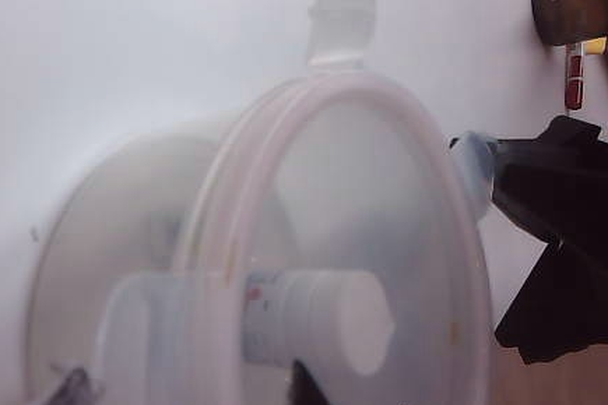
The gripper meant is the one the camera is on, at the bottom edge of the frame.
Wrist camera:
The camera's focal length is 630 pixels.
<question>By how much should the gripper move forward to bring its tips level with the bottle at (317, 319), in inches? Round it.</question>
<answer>3in</answer>
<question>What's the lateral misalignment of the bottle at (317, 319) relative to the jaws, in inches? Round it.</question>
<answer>right: 1in</answer>
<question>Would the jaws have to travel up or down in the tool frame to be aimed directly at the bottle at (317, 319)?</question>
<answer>down</answer>
